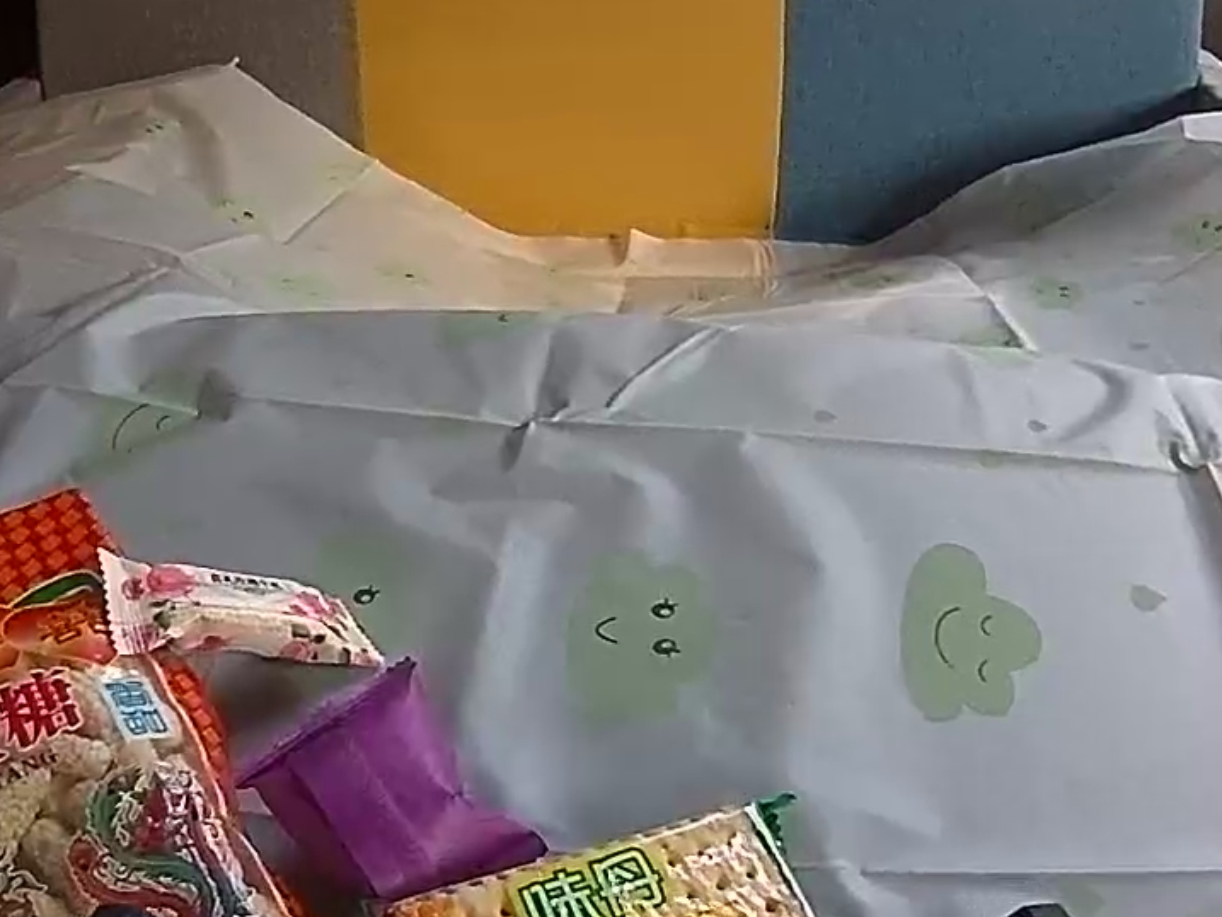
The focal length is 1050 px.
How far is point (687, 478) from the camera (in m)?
0.353
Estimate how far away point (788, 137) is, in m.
0.815
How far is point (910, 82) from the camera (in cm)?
76.7
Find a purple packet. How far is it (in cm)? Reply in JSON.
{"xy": [362, 783], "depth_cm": 23.9}
